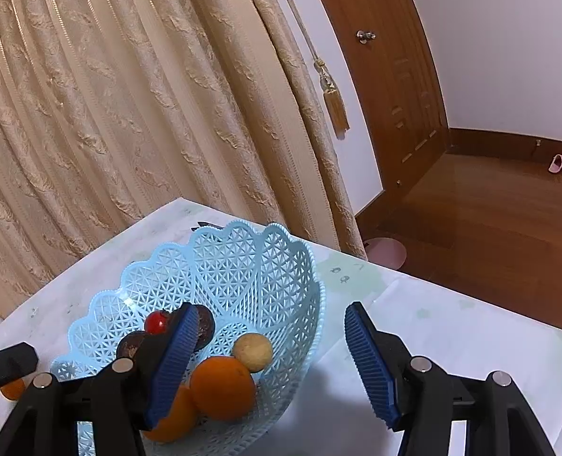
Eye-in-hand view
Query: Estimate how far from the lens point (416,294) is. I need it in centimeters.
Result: 18.0 cm
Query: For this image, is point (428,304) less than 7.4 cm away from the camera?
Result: no
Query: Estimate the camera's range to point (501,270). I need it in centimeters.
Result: 96.8 cm
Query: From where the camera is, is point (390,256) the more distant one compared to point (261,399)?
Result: yes
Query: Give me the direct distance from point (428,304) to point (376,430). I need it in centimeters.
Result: 9.0 cm
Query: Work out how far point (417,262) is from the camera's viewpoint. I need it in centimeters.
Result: 121.0 cm
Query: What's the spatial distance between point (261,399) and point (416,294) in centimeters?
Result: 12.1 cm
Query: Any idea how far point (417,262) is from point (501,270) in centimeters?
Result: 40.2 cm
